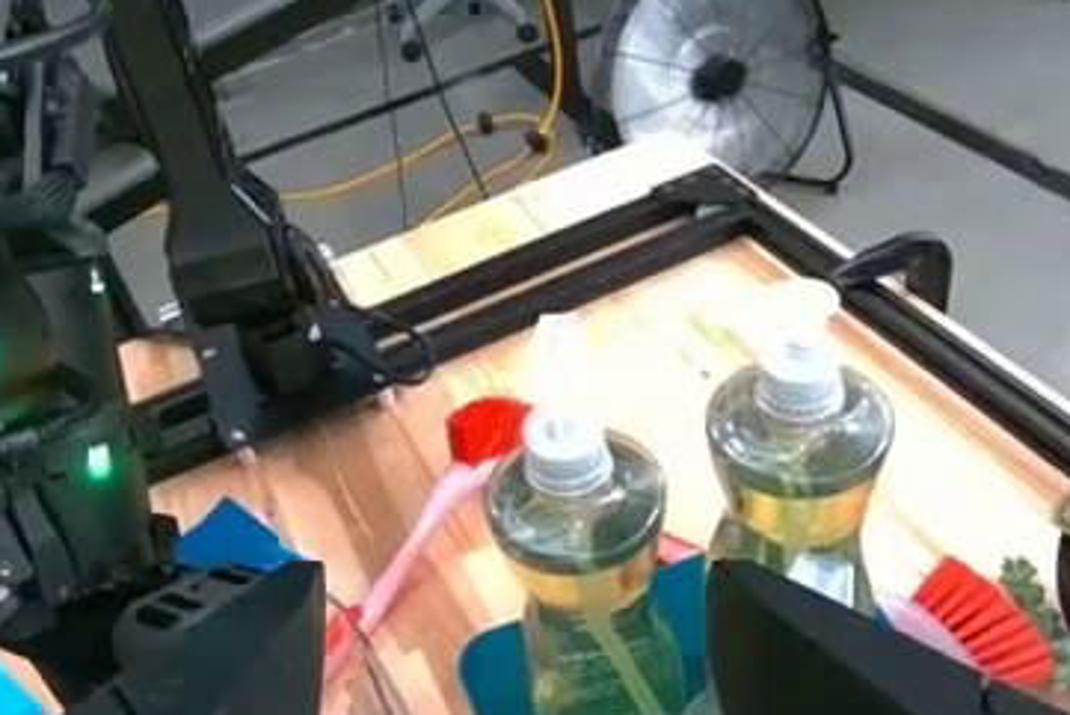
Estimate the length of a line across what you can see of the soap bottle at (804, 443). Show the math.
Actual size ~ 5.7 cm
Opposite edges: (710, 434), (887, 452)
Size in the image = sqrt((887 - 710)**2 + (452 - 434)**2) = 178 px
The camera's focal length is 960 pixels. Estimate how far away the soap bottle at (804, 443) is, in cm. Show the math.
Distance from the camera = focal length * actual size / size in the image = 960 * 5.7 / 178 = 30.7 cm
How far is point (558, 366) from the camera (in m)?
0.304
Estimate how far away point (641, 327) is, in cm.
69.8
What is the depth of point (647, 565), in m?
0.333
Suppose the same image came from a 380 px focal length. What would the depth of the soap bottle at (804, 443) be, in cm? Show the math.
Distance from the camera = focal length * actual size / size in the image = 380 * 5.7 / 178 = 12.2 cm
